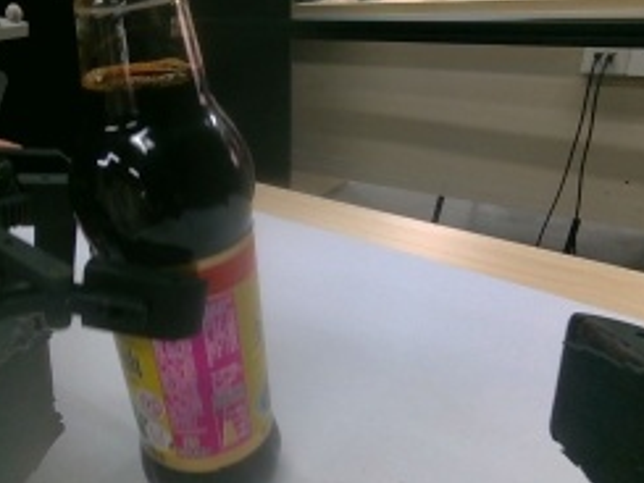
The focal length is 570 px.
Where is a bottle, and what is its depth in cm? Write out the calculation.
Position in the image: (161, 192)
Edges: (98, 255), (250, 240)
Apparent span = √((250 − 98)² + (255 − 240)²) = 153 px
Physical span ≈ 5.1 cm
Depth = focal length × physical span / apparent span = 570 × 5.1 / 153 = 19.0 cm
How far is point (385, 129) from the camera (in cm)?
159.3
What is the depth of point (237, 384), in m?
0.222
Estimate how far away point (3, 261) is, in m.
0.174
